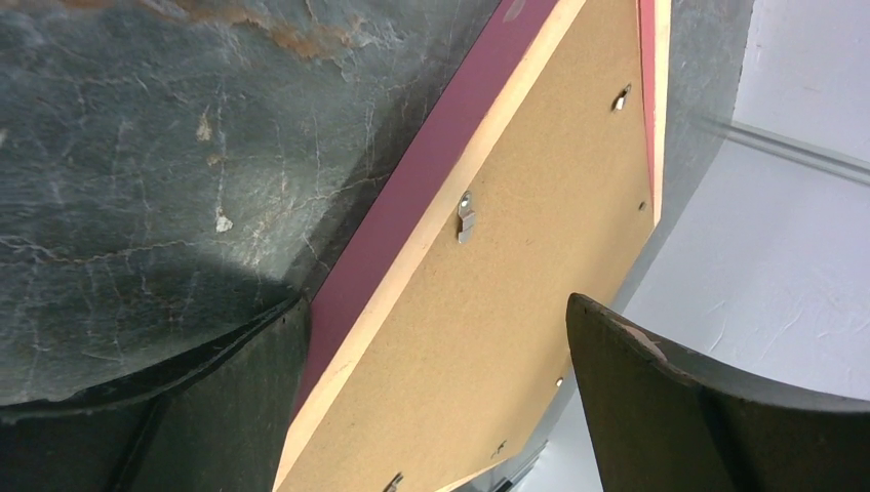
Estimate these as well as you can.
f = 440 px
Is the gap between the fingertips and the board at (445, 392) smaller than 30 cm? Format: JSON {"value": true}
How far is it, along the gripper's heading, from the fingertips to the small metal clip at (466, 214) (cm)? Format: JSON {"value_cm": 4.6}
Which way is the small metal clip at (466, 214) from the gripper, left or right? Format: JSON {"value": "right"}
